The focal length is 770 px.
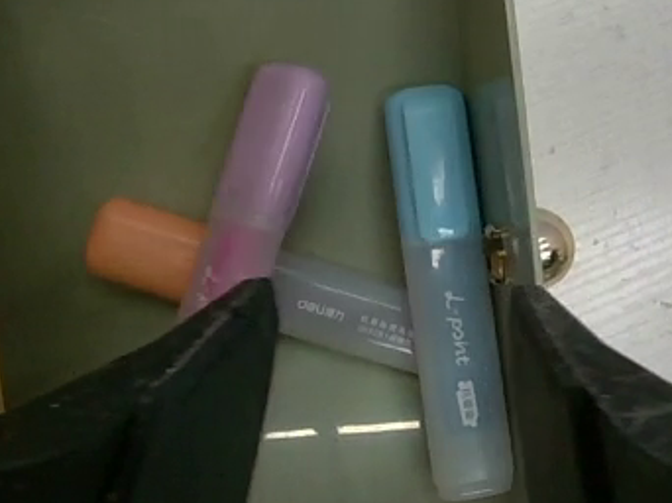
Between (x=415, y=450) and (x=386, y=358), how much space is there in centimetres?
3.2

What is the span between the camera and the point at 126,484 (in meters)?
0.086

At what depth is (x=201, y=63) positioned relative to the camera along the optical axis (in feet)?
0.716

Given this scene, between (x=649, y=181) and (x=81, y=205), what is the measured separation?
180 millimetres

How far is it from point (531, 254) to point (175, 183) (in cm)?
10.9

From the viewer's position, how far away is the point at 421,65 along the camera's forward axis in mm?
218

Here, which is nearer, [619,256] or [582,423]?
[582,423]

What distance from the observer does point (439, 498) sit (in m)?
0.235

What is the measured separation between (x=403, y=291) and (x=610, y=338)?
0.269 ft

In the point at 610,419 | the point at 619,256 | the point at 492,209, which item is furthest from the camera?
the point at 619,256

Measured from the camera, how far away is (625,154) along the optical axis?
249 millimetres

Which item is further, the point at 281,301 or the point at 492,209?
the point at 281,301

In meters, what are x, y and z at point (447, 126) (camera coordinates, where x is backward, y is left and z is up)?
(-0.209, -0.031, 0.034)

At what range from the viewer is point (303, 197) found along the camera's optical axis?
0.765 feet

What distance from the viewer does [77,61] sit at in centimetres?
21.4

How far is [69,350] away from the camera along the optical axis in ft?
0.786

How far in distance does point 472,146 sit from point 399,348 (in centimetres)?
6.3

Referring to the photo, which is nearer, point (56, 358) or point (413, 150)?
point (413, 150)

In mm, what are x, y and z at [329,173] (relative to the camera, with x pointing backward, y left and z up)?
(-232, 2, 23)

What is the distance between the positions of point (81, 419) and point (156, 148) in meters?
0.152

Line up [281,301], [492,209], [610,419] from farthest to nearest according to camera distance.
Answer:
[281,301] → [492,209] → [610,419]

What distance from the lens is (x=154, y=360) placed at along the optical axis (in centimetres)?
10.6

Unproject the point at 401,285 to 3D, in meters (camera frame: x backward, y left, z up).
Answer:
(-0.232, -0.020, -0.010)
